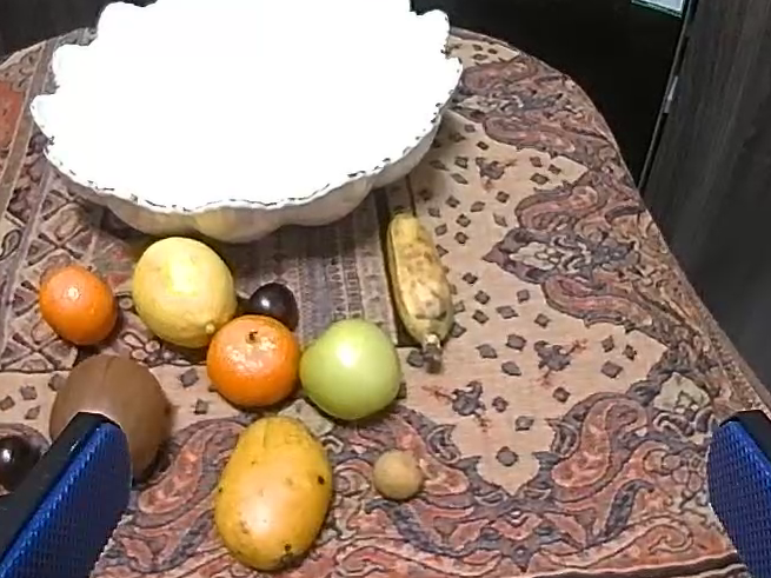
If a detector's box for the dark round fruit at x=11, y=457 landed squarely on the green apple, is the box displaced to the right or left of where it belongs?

right

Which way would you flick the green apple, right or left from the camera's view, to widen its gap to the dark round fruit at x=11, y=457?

right

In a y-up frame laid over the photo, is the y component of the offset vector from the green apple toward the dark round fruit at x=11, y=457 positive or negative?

negative

